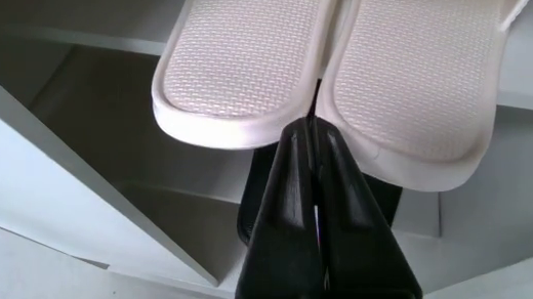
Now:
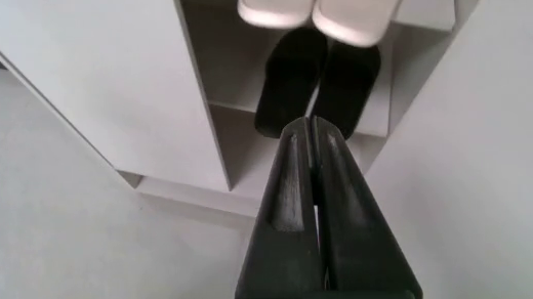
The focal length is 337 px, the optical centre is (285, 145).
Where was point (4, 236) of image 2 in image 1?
out of view
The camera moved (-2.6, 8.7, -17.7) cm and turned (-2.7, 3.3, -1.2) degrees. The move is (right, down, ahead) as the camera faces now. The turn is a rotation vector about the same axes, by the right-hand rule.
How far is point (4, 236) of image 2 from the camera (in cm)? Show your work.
Same point in image 1: out of view, so can't triangulate
Estimated depth ≈ 82.2 cm
